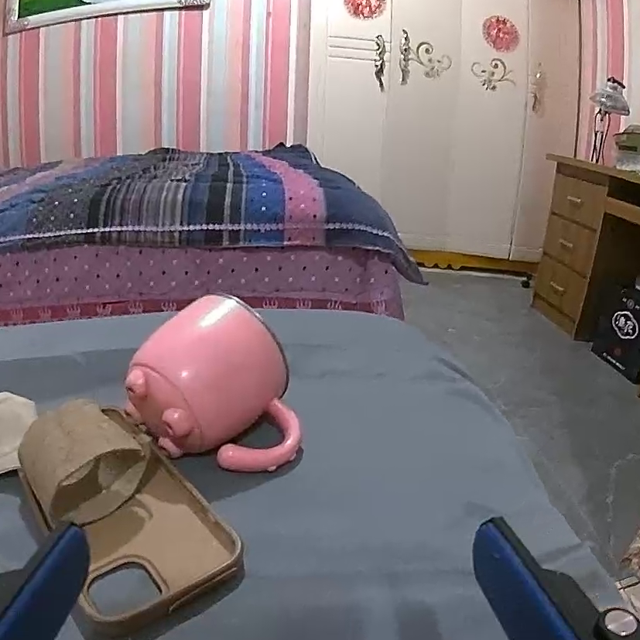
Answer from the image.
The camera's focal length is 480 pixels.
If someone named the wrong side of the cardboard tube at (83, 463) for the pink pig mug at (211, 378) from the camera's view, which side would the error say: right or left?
left
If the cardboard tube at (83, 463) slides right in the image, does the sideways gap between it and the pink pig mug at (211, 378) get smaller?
yes
